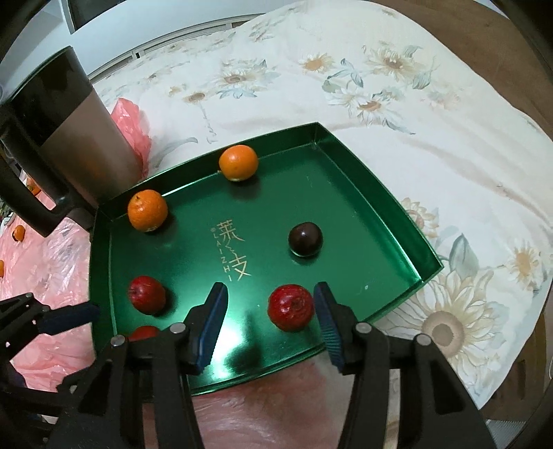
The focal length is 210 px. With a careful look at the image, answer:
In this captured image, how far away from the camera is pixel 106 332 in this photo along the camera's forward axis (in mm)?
139

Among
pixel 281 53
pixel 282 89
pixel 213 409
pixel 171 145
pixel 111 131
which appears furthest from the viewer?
pixel 281 53

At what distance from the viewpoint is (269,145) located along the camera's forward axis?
244 millimetres

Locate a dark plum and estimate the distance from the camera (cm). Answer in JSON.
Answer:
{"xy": [305, 238], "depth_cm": 16.6}

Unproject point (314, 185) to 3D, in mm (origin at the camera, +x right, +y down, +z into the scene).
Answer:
(47, -50, 224)

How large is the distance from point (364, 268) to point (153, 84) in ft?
2.268

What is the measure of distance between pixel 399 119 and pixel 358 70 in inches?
7.06

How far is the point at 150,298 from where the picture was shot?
0.476 ft

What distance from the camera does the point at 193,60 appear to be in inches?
20.67

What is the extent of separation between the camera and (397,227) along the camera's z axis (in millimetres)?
177

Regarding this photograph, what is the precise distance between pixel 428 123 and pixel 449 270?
268 mm

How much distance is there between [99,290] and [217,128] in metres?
0.261

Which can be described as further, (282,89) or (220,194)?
(282,89)

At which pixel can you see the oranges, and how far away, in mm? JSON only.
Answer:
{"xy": [147, 210], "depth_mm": 184}

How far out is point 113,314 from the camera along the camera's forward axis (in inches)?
6.28

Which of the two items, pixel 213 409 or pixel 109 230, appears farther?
pixel 109 230

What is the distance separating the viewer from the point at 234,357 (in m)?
0.142

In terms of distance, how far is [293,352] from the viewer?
0.468 ft

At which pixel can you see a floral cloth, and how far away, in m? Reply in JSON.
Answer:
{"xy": [380, 86], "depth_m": 0.315}

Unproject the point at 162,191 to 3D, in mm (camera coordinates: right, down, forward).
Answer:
(-131, -48, 230)

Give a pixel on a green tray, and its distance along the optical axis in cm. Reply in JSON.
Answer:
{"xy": [390, 200], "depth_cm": 17.6}
